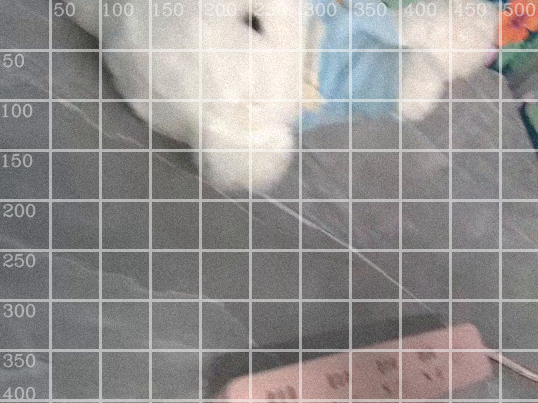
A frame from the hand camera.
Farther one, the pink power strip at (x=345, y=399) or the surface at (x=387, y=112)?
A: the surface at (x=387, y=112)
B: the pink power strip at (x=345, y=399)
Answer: A
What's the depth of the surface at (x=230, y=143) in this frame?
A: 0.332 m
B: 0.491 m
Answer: A
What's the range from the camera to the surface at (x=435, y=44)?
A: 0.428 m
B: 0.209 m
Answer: A
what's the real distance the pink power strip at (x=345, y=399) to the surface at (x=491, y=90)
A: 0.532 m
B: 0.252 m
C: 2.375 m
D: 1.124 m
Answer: A
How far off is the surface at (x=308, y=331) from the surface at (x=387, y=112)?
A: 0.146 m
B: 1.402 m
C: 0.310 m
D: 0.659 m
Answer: A
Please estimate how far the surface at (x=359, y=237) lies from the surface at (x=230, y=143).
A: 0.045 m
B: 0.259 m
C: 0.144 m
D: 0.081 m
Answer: C
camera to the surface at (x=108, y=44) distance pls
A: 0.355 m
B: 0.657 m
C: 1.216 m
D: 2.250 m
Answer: A
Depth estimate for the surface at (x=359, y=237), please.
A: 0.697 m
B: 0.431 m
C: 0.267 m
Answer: B
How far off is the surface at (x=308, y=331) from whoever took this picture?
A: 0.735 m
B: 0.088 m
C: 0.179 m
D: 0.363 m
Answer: D
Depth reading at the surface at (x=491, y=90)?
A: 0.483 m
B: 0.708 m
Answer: B
